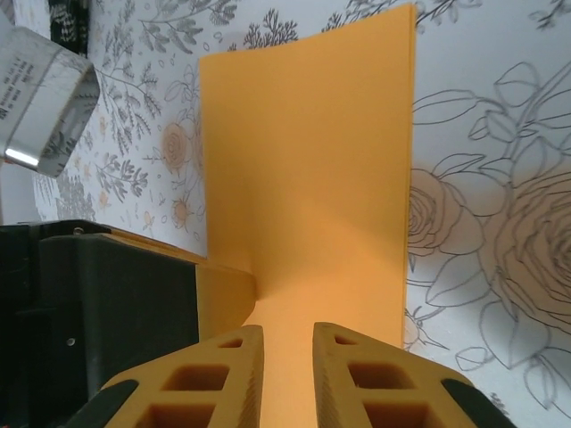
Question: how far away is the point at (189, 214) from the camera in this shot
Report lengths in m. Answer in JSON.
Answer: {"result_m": 0.201}

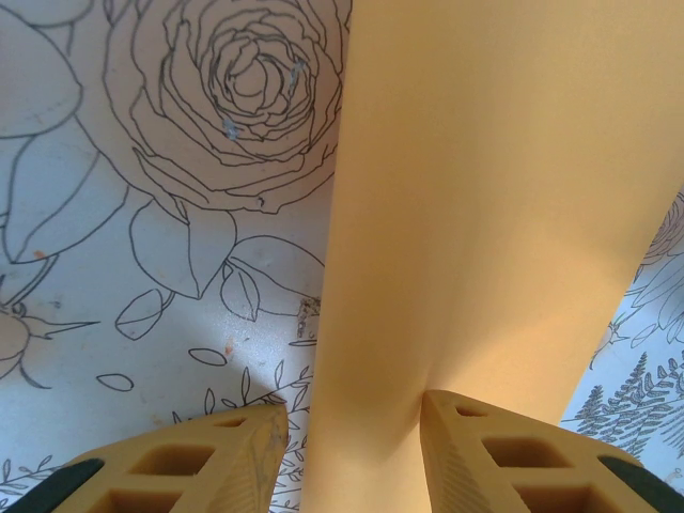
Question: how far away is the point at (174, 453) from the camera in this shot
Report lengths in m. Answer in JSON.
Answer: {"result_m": 0.072}

